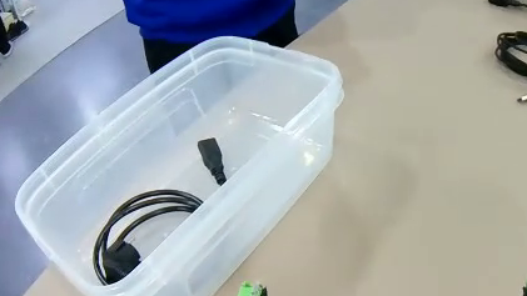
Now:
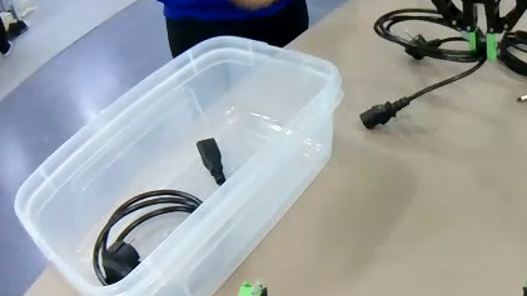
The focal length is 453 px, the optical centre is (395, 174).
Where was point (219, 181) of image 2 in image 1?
[220, 181]
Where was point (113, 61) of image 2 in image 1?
[113, 62]
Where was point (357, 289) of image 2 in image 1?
[357, 289]
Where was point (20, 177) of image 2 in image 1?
[21, 177]
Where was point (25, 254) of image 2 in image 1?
[25, 254]
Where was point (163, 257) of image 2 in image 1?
[163, 257]
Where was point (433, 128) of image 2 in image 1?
[434, 128]
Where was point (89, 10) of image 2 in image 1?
[89, 10]
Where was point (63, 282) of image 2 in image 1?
[63, 282]
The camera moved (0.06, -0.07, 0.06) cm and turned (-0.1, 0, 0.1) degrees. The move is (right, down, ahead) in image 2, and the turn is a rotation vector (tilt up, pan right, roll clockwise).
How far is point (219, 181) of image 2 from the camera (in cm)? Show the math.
Same point in image 1: (220, 181)
Lens distortion: too large to triangulate
Depth: about 47.9 cm
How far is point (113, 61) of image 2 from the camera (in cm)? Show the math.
Same point in image 1: (113, 62)
Lens distortion: too large to triangulate
Depth: about 245.9 cm
